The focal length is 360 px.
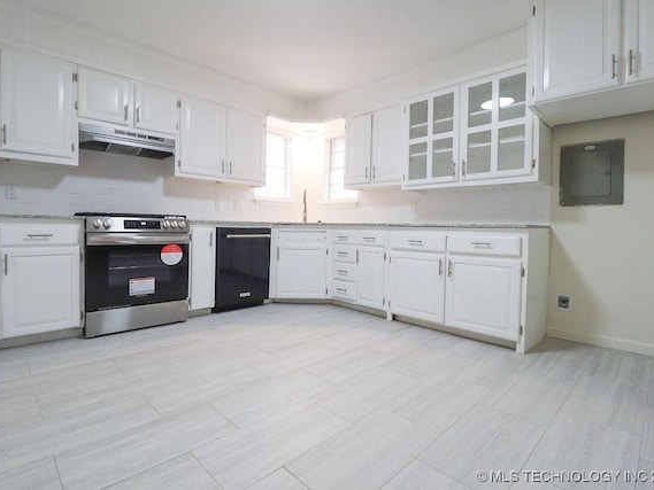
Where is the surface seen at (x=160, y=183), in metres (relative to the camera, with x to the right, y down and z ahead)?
(-1.69, -0.63, 3.55)

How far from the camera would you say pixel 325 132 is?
4763 millimetres

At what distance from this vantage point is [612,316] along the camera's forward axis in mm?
2691

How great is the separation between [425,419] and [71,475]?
136 cm

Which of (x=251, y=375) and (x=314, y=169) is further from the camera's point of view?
(x=314, y=169)

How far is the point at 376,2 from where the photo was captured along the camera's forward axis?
2.62 metres

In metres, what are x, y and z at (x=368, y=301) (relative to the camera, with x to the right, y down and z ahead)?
(0.40, 0.55, 3.47)

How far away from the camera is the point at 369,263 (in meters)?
3.46

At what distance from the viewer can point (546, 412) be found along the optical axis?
1693mm

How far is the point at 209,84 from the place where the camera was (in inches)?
149

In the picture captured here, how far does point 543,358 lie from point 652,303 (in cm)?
89

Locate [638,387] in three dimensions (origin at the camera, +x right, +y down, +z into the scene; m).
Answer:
(1.70, 0.78, 2.00)

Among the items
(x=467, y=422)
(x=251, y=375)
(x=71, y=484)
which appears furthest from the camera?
(x=251, y=375)

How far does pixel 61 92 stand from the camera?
2.71 m

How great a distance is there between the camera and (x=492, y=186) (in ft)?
10.1

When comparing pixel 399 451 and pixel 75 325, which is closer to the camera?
pixel 399 451

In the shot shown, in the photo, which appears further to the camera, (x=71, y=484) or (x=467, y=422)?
(x=467, y=422)

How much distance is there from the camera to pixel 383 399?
1.77 meters

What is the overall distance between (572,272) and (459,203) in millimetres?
1082

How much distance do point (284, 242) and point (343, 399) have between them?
7.53 ft

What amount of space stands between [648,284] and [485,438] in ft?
6.56

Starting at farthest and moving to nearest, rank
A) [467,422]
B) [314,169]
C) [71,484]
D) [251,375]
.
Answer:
[314,169] > [251,375] > [467,422] > [71,484]

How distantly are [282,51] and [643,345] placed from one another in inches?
148
